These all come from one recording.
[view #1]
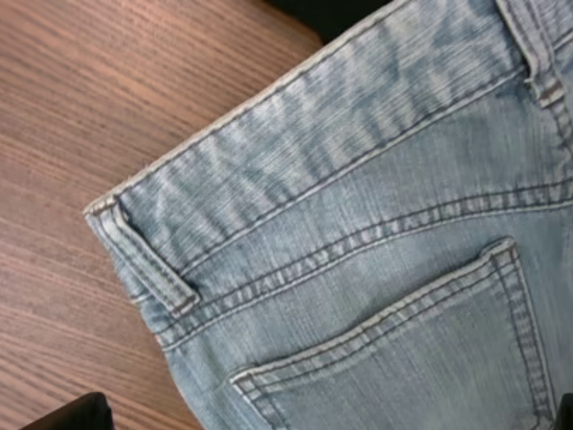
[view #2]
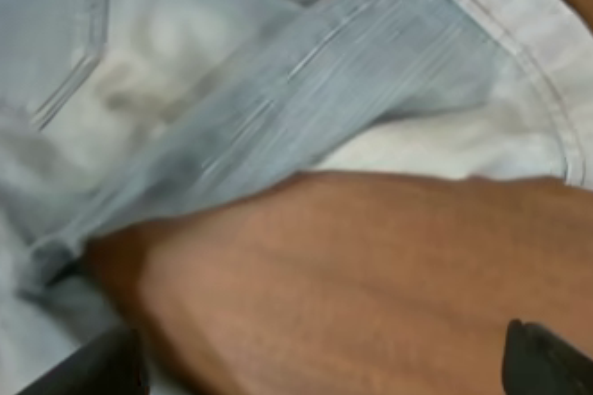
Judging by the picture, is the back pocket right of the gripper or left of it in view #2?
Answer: left
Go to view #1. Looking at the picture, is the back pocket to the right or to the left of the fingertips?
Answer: right
